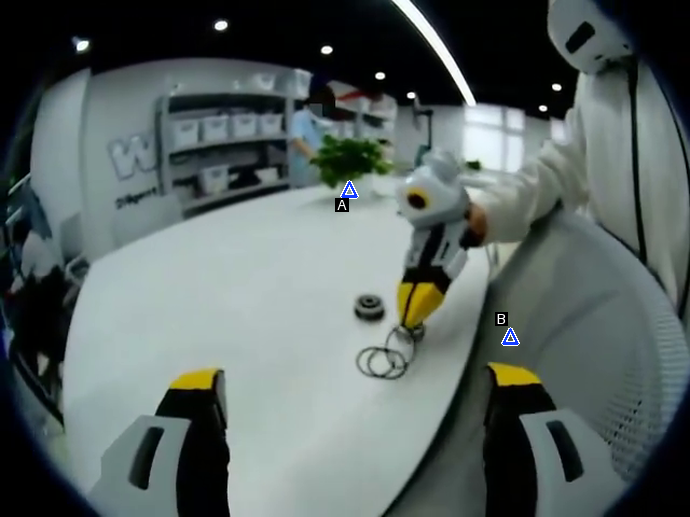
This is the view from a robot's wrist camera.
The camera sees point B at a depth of 24.3 centimeters.
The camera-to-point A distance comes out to 96.3 centimeters.
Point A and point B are 86.5 centimeters apart.
